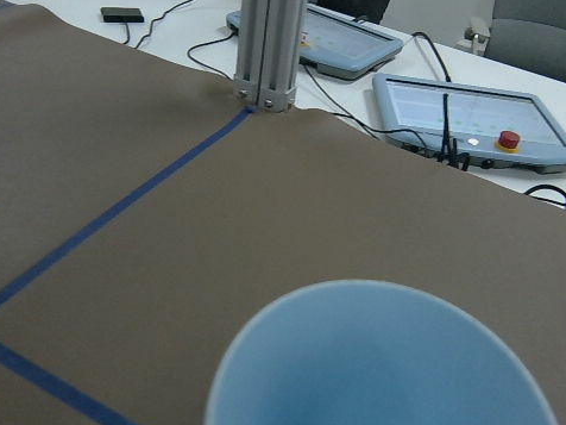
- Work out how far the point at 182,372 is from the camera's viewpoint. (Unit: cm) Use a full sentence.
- The camera sees the point at 182,372 at a depth of 33.9 centimeters.
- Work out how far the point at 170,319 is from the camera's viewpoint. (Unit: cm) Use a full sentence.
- The camera sees the point at 170,319 at a depth of 36.9 centimeters.
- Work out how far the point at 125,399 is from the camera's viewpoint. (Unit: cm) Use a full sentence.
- The camera sees the point at 125,399 at a depth of 32.1 centimeters.
